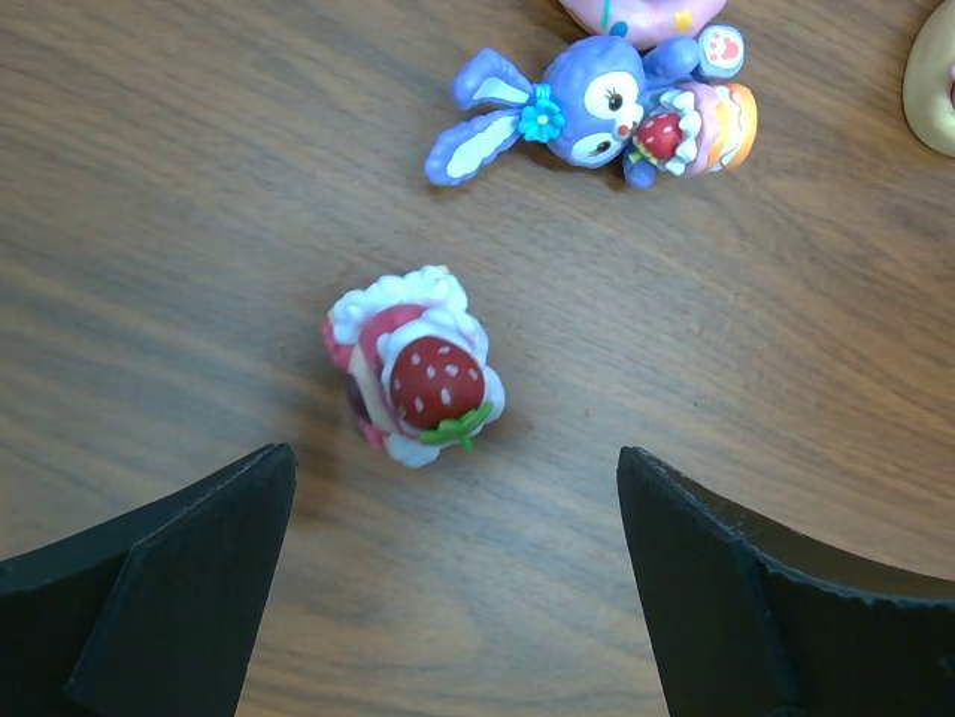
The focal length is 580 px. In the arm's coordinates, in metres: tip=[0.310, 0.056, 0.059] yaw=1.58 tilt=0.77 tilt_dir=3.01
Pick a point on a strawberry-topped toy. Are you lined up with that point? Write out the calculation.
Strawberry-topped toy: pixel (415, 366)
Where the gripper would land if lowered vertically: (440, 423)
Offset right in the image: about -0.011 m
Offset up in the image: about 0.026 m
Image right, in the arm's axes = (cos(yaw), sin(yaw)) = (cos(1.58), sin(1.58)) = (-0.009, 1.000)
Image up, in the arm's axes = (-sin(yaw), cos(yaw)) = (-1.000, -0.009)
Move = offset right * image right + offset up * image up = -0.011 * (-0.009, 1.000) + 0.026 * (-1.000, -0.009) = (-0.026, -0.011) m
Goal = tip + move = (0.310, 0.056) + (-0.026, -0.011) = (0.284, 0.045) m
Distance to move = sqrt((-0.026)^2 + (-0.011)^2) = 0.028 m
Lined up (within 0.02 m)? 0.028 >= 0.02, so no
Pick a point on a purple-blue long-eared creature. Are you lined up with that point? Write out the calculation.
Purple-blue long-eared creature: pixel (575, 112)
Where the gripper would land if lowered vertically: (440, 423)
Offset right in the image: about 0.035 m
Offset up in the image: about 0.094 m
Image right, in the arm's axes = (cos(yaw), sin(yaw)) = (cos(1.58), sin(1.58)) = (-0.009, 1.000)
Image up, in the arm's axes = (-sin(yaw), cos(yaw)) = (-1.000, -0.009)
Move = offset right * image right + offset up * image up = 0.035 * (-0.009, 1.000) + 0.094 * (-1.000, -0.009) = (-0.094, 0.034) m
Goal = tip + move = (0.310, 0.056) + (-0.094, 0.034) = (0.216, 0.090) m
Distance to move = sqrt((-0.094)^2 + 0.034^2) = 0.100 m
Lined up (within 0.02 m)? 0.100 >= 0.02, so no
